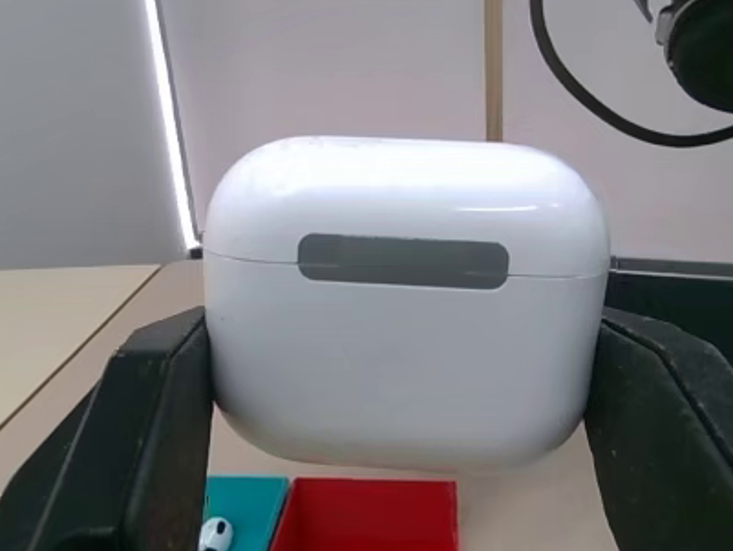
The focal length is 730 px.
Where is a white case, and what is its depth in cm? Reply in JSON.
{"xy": [401, 301], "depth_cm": 8.7}
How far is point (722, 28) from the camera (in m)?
0.257
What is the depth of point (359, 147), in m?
0.089
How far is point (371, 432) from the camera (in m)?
0.092
